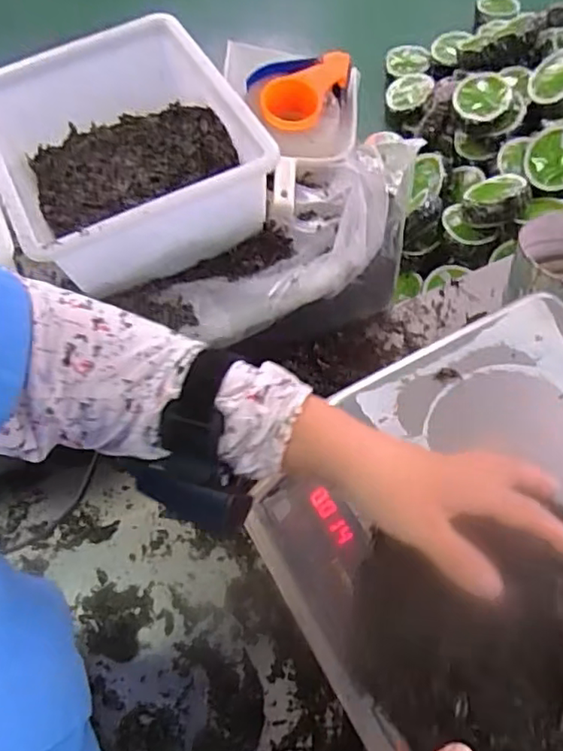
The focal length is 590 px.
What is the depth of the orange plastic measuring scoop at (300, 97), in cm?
81.6
